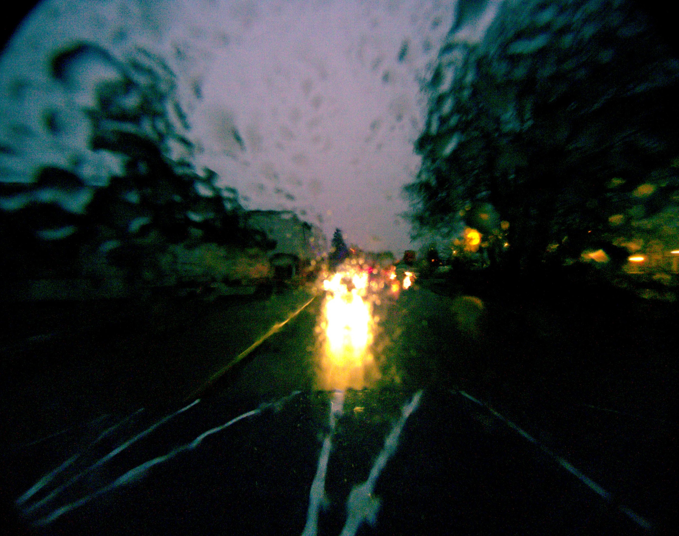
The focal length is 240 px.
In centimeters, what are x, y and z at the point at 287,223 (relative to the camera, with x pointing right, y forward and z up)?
(-714, 3185, 635)

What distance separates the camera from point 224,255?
1566cm

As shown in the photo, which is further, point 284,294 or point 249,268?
point 249,268

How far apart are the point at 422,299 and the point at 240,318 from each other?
9148mm

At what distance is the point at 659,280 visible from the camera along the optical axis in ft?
36.0

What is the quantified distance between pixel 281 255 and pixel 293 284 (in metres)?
10.2

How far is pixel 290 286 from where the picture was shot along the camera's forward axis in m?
18.9

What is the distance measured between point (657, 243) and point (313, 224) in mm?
40437

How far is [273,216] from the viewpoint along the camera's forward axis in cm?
3423

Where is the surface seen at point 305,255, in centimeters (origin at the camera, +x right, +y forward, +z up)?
(-551, 3751, 236)

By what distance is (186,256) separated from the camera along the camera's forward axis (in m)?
14.8

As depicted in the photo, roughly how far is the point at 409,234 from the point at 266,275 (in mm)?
13569

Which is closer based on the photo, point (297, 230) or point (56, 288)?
point (56, 288)

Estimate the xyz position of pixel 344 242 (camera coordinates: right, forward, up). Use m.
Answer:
(1.19, 78.35, 9.31)

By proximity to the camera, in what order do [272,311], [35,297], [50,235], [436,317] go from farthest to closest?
[50,235]
[35,297]
[272,311]
[436,317]

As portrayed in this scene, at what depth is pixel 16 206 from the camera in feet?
53.8

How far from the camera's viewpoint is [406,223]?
609 inches

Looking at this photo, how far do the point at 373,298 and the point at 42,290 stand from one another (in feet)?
51.1

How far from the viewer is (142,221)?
47.1 feet

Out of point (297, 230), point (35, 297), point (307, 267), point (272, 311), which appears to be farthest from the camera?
point (307, 267)

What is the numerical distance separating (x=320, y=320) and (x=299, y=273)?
26.2 m

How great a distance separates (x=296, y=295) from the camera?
1455 cm

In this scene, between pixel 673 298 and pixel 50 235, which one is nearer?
pixel 673 298
